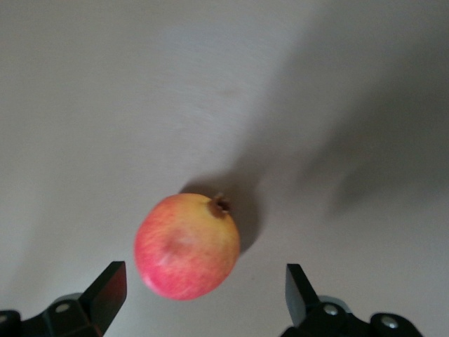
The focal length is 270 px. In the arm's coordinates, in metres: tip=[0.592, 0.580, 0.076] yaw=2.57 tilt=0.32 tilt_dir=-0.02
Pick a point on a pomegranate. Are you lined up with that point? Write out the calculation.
Pomegranate: at (187, 246)
Spot straight below the gripper: (215, 255)
Gap right in the image ≈ -0.017 m
Gap up in the image ≈ 0.007 m
Image right, in the arm's axes = (cos(yaw), sin(yaw)) = (cos(2.57), sin(2.57)) = (-0.841, 0.541)
Image up, in the arm's axes = (-sin(yaw), cos(yaw)) = (-0.541, -0.841)
Move = gap right × image right + gap up × image up = -0.017 × (-0.841, 0.541) + 0.007 × (-0.541, -0.841) = (0.011, -0.015) m
Goal = tip + move = (0.592, 0.580) + (0.011, -0.015) = (0.603, 0.565) m
Distance to move = √(0.011² + (-0.015)²) = 0.019 m
Lined up (within 0.02 m)? 0.019 < 0.02, so yes
